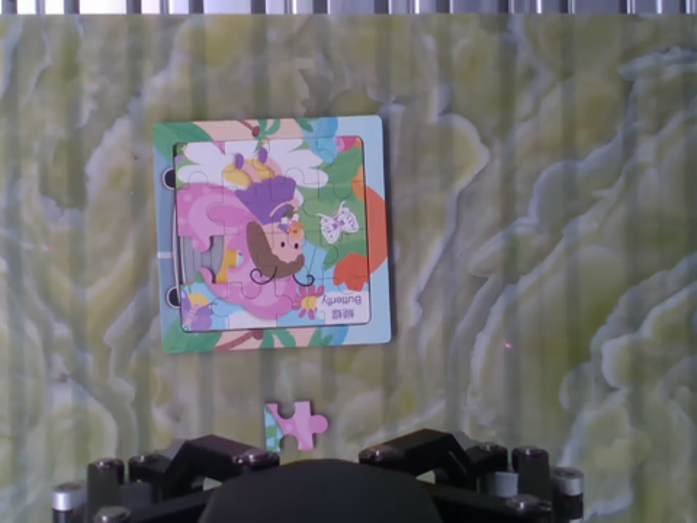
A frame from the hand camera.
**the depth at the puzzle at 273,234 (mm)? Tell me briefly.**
The camera is 417 millimetres from the puzzle at 273,234.

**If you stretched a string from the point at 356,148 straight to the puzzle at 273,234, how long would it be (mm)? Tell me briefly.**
About 76 millimetres.

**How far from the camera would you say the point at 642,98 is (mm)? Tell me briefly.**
Roughly 432 millimetres.

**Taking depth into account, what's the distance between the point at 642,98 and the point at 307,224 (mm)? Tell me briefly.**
I get 233 millimetres.

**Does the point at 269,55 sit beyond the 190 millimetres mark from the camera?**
Yes

